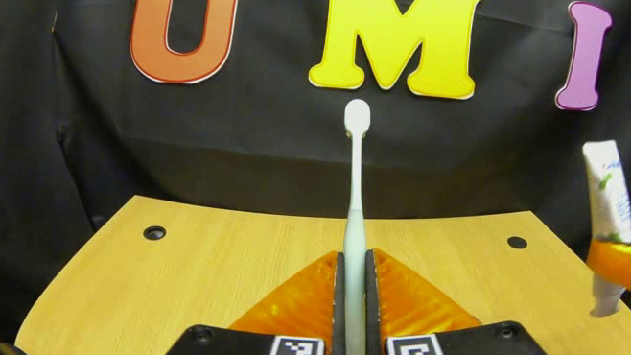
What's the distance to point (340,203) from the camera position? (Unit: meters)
About 0.701 meters
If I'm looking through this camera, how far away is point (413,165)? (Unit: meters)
About 0.639 meters
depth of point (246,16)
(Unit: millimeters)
About 523 millimeters
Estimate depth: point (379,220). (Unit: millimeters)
About 708 millimeters
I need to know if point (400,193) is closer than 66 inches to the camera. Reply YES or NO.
YES
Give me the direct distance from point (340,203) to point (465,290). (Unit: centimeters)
About 34.8 centimeters
